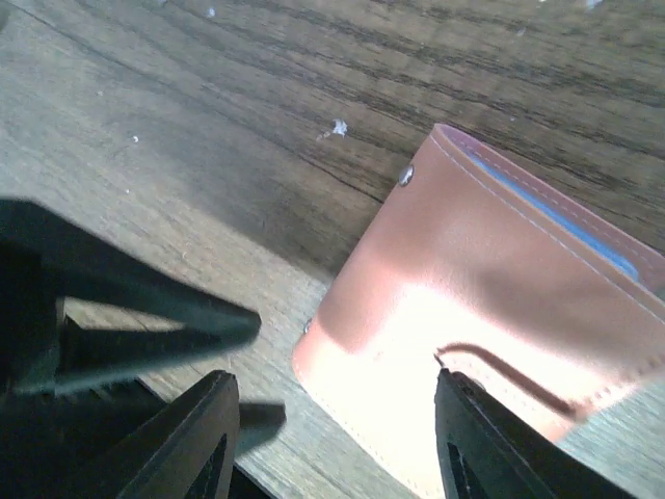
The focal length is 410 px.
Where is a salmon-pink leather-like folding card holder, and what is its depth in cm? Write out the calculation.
Position in the image: (479, 269)
Edges: (350, 256), (595, 410)
Span in pixels = √((595 - 350)² + (410 - 256)²) = 289 px
Physical span ≈ 8.1 cm
Depth = focal length · physical span / span in pixels = 410 · 8.1 / 289 = 11.5 cm
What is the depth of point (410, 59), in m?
0.120
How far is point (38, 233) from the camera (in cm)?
10.0
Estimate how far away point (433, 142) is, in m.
0.111
